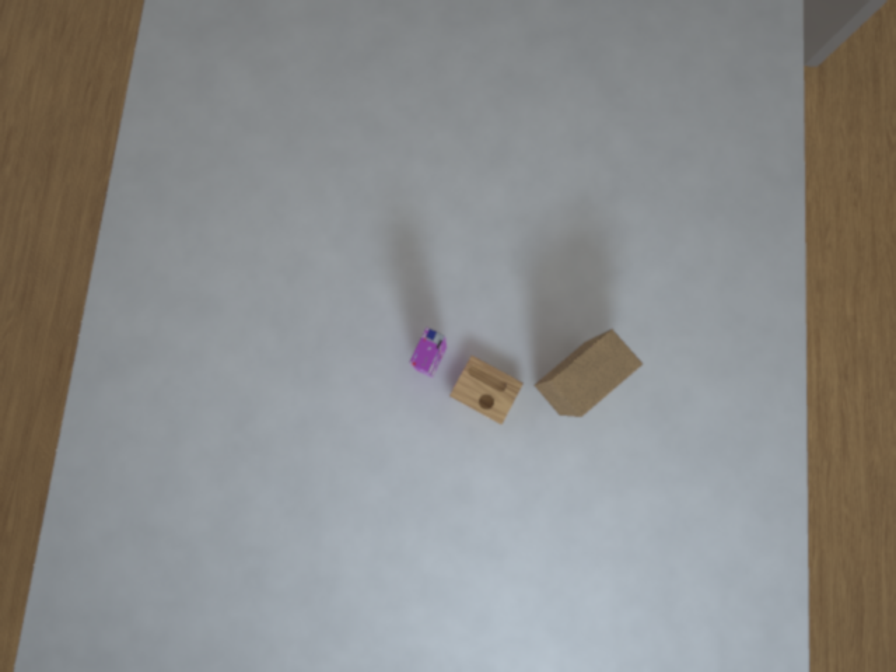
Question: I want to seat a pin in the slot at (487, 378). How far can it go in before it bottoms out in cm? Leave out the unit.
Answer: 1

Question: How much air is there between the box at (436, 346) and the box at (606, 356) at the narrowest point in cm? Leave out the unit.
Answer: 15

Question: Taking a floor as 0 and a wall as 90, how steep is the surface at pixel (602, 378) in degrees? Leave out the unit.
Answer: 0

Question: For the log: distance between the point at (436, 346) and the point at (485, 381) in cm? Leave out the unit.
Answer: 14

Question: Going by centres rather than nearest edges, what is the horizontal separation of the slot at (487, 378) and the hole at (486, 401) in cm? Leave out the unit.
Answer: 3

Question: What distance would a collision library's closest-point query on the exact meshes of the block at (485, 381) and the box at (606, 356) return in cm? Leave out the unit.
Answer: 2

